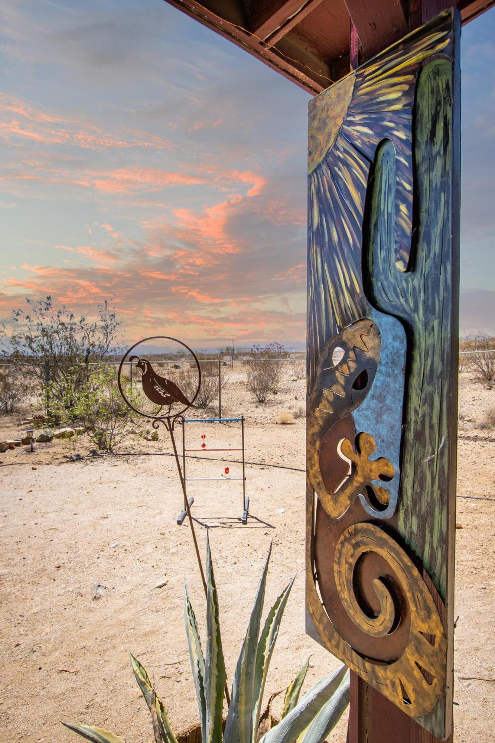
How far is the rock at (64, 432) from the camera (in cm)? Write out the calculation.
Edges: (53, 433), (75, 432)
Actual size: about 34.7 cm
Size in the image = sqrt((75 - 53)^2 + (433 - 432)^2) = 22 px
Focal length: about 410 px
Depth = focal length * actual size / size in the image = 410 * 34.7 / 22 = 646.7 cm
